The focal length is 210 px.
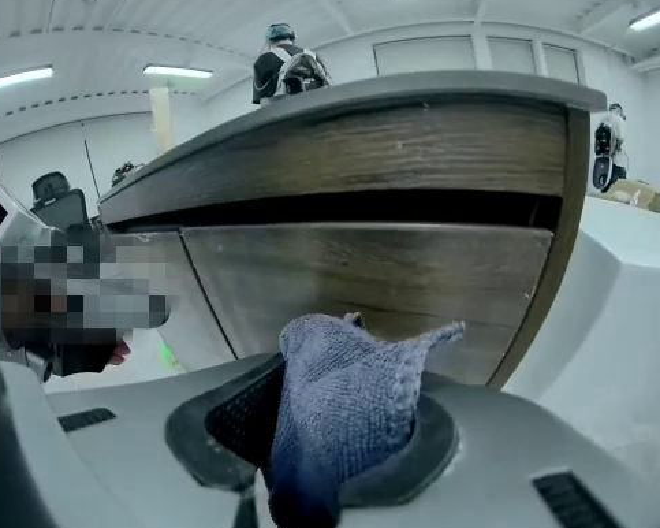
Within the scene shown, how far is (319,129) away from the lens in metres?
0.119

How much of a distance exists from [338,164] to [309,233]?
58 mm

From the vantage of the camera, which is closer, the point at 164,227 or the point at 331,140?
the point at 331,140

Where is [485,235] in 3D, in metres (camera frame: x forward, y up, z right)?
(0.119, 0.017, 0.102)

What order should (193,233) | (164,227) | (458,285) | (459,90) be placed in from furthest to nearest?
1. (164,227)
2. (193,233)
3. (458,285)
4. (459,90)

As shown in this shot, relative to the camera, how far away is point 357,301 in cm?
18.0

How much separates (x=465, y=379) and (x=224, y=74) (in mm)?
5270

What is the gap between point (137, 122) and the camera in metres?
2.607

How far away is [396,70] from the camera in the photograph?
2.486 metres

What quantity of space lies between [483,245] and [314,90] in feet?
0.481

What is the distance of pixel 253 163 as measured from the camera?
0.145m

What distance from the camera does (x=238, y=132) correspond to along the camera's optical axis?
134 millimetres

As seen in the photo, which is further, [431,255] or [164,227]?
[164,227]

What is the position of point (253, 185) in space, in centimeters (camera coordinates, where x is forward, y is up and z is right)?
(15.5, 6.4, -6.2)

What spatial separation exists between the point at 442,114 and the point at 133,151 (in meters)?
5.174

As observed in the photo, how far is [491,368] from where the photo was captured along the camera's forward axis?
6.44 inches

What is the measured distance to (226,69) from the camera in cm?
272.7

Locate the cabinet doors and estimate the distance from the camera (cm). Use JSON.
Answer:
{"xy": [392, 281], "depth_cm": 15.8}
